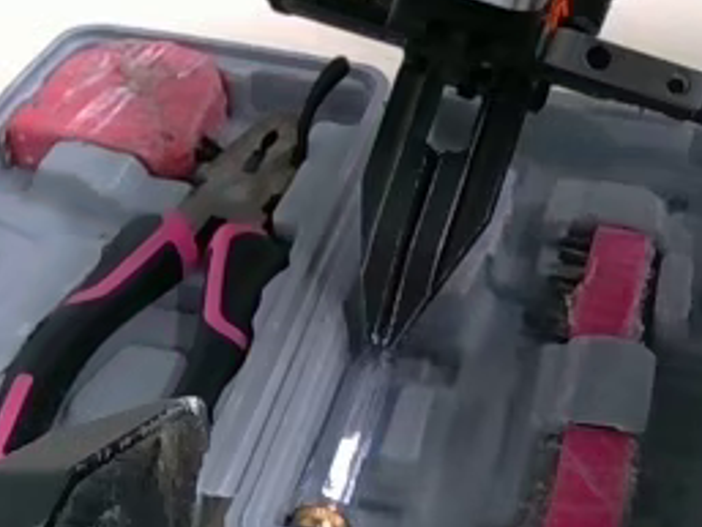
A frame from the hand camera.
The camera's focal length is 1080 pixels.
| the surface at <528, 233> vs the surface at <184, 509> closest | the surface at <184, 509> |
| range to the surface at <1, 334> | 11.3 inches |
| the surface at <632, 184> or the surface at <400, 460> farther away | the surface at <632, 184> |
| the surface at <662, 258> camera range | 11.8 inches |
